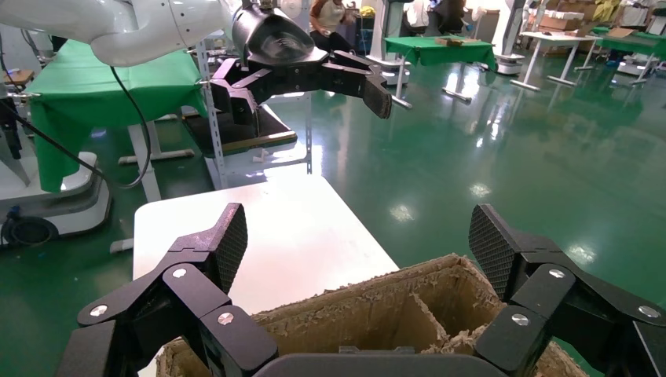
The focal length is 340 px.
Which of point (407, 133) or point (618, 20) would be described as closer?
point (407, 133)

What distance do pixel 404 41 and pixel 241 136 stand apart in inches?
101.04

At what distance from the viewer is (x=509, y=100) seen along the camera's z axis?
416.6 cm

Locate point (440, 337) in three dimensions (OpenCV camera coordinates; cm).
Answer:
(11.8, 16.4, 38.5)

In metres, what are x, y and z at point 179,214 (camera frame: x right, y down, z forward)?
(-0.431, 0.060, 0.944)

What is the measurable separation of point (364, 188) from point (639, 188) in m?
2.097

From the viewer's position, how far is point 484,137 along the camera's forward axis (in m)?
3.216

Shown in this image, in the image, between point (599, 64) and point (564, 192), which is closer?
point (564, 192)

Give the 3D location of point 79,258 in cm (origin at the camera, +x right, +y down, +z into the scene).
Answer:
(-124.7, 32.4, 165.5)

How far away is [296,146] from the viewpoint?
6.644 ft

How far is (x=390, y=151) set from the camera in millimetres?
2909

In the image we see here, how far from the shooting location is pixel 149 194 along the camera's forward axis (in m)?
1.549

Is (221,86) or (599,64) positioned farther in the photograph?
(599,64)

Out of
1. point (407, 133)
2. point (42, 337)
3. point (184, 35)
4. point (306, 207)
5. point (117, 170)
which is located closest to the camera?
point (184, 35)

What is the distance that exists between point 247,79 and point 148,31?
1.101 ft

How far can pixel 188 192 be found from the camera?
2.107 meters

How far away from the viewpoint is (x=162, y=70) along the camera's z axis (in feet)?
4.669

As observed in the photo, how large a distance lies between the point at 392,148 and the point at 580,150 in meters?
1.754

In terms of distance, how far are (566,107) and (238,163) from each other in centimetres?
409.0

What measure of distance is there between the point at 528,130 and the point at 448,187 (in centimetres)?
158.1

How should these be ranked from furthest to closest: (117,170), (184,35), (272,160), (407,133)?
(407,133) > (117,170) > (272,160) > (184,35)

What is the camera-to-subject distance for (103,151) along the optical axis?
2.526m

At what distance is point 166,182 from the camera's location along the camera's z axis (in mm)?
2206
